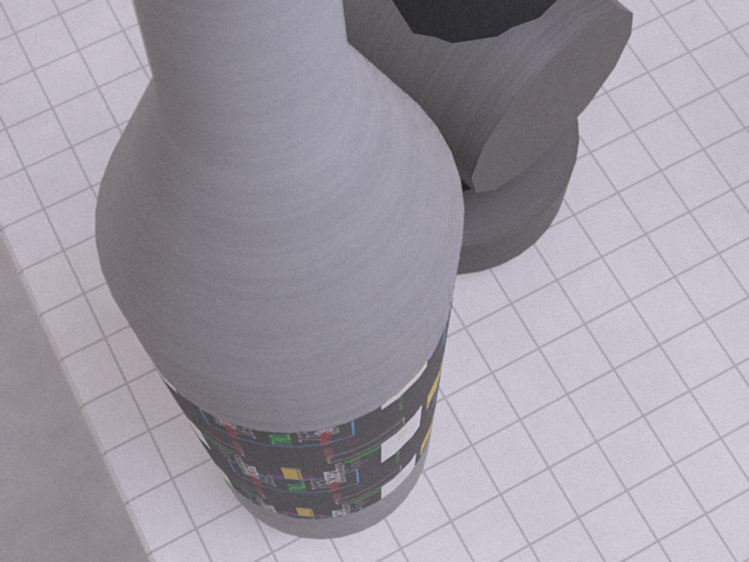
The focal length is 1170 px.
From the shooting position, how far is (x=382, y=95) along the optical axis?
0.207m

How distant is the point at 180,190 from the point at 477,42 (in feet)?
0.496

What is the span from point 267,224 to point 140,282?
3.7 cm

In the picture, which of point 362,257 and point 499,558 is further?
point 499,558

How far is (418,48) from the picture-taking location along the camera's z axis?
33.3cm

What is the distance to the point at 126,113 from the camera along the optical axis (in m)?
0.460

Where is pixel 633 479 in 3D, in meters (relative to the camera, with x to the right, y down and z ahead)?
(0.090, 0.069, 0.406)

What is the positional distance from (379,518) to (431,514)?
19mm

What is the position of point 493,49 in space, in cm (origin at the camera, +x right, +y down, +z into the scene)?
(3.3, -6.4, 32.3)

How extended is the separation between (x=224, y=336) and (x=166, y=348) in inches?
0.65

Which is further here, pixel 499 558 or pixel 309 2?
pixel 499 558

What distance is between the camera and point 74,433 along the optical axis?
134.6cm

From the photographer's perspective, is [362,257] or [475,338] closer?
[362,257]

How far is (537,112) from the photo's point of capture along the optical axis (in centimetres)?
34.5

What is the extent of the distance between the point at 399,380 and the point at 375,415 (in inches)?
0.63

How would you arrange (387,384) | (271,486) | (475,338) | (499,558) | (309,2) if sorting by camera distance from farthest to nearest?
1. (475,338)
2. (499,558)
3. (271,486)
4. (387,384)
5. (309,2)

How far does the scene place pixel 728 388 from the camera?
0.418m

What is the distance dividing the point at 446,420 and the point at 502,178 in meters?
0.095

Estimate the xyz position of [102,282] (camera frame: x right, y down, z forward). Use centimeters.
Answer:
(-10.1, 0.0, 43.4)

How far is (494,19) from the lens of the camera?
1.037 ft

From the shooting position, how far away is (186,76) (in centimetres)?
16.6

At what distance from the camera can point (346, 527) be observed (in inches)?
15.16

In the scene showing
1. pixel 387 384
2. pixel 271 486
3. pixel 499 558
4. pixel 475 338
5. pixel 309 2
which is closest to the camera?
pixel 309 2
